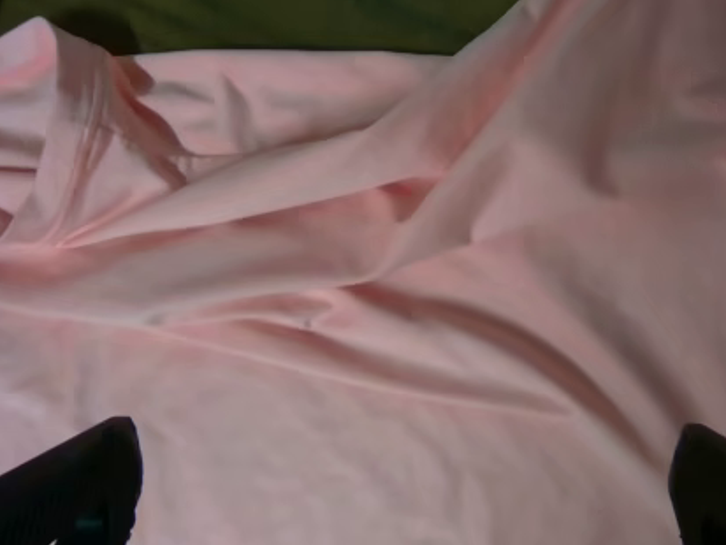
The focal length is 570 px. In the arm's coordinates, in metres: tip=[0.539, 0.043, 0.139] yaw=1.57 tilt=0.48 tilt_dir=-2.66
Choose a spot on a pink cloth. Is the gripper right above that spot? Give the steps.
Pink cloth: pixel (408, 275)
Spot straight below the gripper: (490, 342)
Gap right in the image ≈ -0.035 m
Gap up in the image ≈ 0.027 m
Image right, in the arm's axes = (cos(yaw), sin(yaw)) = (cos(1.57), sin(1.57)) = (0.001, 1.000)
Image up, in the arm's axes = (-sin(yaw), cos(yaw)) = (-1.000, 0.001)
Move = gap right × image right + gap up × image up = -0.035 × (0.001, 1.000) + 0.027 × (-1.000, 0.001) = (-0.027, -0.035) m
New position = tip + move = (0.539, 0.043) + (-0.027, -0.035) = (0.512, 0.008) m
Length of the move = √((-0.027)² + (-0.035)²) = 0.044 m
Lined up (within 0.02 m)? 0.044 ≥ 0.02, so no
